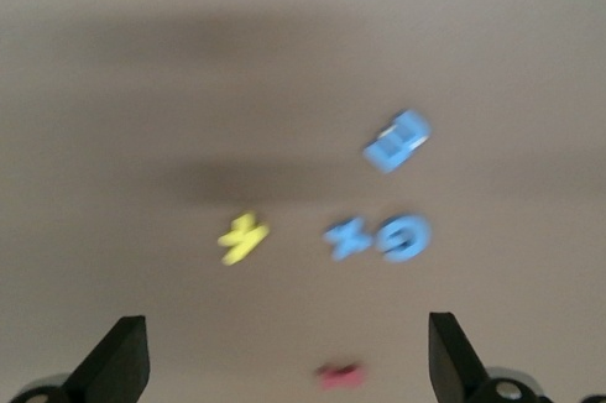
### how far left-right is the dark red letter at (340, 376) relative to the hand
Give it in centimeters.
2.9 centimeters to the right.

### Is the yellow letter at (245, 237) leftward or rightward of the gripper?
Left.

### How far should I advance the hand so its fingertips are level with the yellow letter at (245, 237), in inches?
About 6.6 inches.

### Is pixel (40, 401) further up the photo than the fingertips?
No.

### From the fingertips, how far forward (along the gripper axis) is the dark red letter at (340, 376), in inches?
About 7.6 inches.

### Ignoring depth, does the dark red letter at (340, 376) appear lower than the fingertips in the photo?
Yes.

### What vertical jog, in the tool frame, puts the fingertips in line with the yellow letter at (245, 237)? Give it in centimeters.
2.2 centimeters down.

